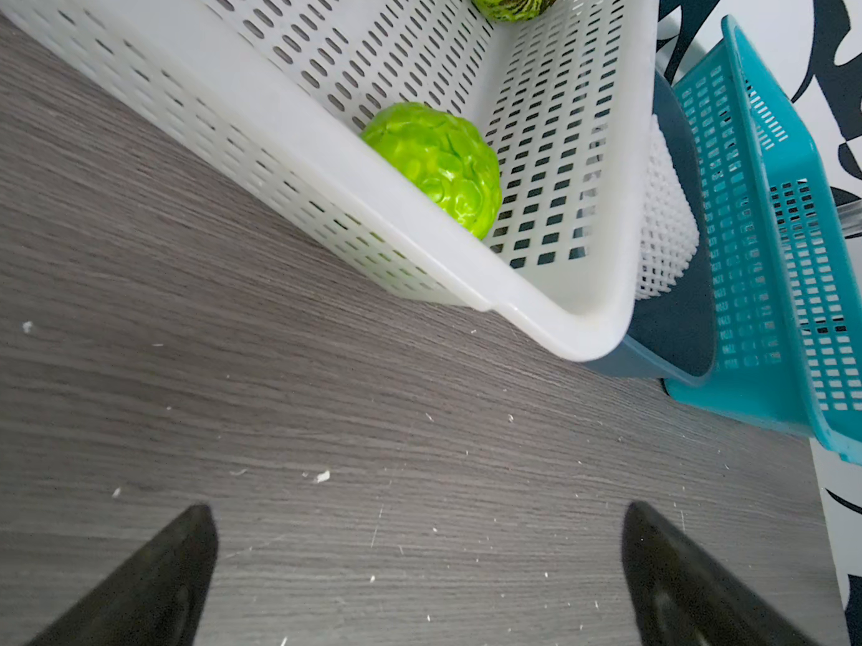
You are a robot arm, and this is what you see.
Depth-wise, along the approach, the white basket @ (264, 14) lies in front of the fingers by 18.3 cm.
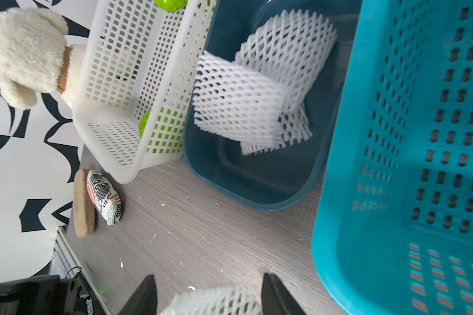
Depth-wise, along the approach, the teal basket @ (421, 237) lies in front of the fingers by 6.3 cm.
